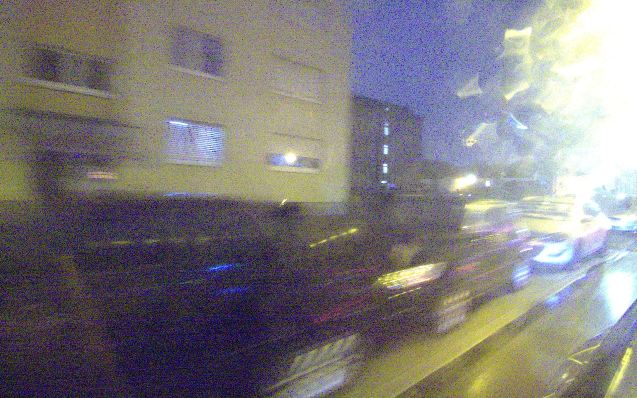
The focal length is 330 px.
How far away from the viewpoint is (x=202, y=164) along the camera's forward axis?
10851 millimetres

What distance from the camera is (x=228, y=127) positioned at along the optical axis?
36.6 feet

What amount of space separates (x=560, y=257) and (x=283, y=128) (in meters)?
9.19

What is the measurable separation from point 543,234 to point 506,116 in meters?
13.2

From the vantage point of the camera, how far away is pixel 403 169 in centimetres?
7165

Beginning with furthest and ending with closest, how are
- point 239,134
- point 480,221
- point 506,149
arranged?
point 506,149
point 239,134
point 480,221

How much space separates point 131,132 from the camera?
9.43 m

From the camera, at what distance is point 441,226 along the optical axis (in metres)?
5.33

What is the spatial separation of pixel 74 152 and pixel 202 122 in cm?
361

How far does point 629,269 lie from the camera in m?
6.82

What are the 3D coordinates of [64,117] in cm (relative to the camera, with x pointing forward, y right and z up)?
(872, -662, 198)

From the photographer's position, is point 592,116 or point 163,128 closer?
point 163,128

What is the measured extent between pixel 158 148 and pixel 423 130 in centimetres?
7280

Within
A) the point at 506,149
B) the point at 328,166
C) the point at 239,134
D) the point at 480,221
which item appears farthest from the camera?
the point at 506,149

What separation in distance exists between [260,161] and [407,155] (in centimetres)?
6494

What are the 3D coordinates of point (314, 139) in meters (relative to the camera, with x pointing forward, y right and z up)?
(13.49, 0.01, 2.20)

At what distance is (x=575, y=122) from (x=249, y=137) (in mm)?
84721

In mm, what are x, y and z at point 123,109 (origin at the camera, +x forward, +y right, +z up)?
(9317, -5398, 2317)

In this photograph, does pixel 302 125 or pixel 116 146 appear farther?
pixel 302 125

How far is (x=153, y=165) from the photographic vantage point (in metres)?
9.82

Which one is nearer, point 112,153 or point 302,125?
point 112,153

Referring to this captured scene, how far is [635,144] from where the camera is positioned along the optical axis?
65.9 m

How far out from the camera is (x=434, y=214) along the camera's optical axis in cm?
550
